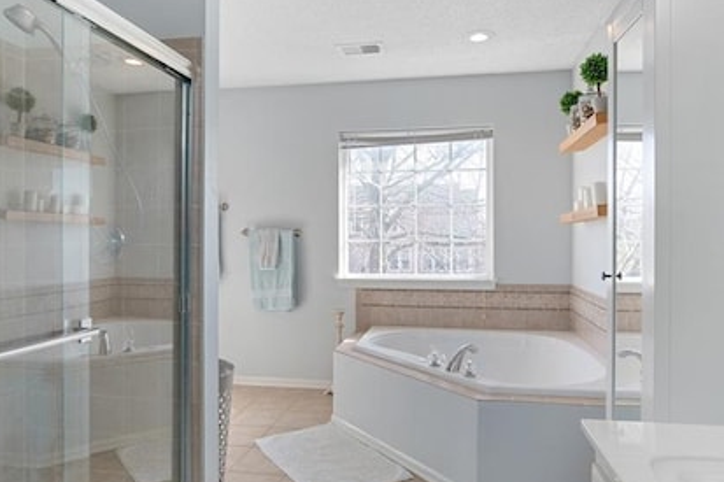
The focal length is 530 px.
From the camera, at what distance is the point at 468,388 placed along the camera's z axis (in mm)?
2423

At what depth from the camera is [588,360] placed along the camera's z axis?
2.95 m

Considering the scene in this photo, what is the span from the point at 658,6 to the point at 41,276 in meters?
1.93

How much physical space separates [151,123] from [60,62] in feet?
1.28

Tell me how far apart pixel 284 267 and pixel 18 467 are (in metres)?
2.53

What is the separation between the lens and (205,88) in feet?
6.93

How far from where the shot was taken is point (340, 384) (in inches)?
131

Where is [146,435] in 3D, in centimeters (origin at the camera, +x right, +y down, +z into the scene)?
(-78, 70, 193)

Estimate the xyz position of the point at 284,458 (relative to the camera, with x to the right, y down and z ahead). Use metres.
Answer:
(-0.41, 1.17, 2.84)

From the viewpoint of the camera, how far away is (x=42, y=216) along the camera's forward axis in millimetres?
1632

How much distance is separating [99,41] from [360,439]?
241 cm

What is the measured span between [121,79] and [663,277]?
1.78 metres

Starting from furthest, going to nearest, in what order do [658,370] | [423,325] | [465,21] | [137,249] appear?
1. [423,325]
2. [465,21]
3. [137,249]
4. [658,370]

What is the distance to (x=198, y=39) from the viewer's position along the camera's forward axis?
209 centimetres

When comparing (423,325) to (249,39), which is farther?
(423,325)

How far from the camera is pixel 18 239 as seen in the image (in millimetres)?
1603

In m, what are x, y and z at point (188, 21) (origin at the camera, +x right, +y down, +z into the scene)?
(-0.69, -0.87, 2.10)

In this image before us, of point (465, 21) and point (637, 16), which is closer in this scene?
point (637, 16)

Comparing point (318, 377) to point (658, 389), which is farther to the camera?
point (318, 377)

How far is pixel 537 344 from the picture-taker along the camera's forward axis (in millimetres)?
3469

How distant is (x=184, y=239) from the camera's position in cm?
206

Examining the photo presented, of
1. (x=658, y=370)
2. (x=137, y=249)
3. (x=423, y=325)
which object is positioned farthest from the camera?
(x=423, y=325)

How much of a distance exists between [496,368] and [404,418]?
3.46 ft
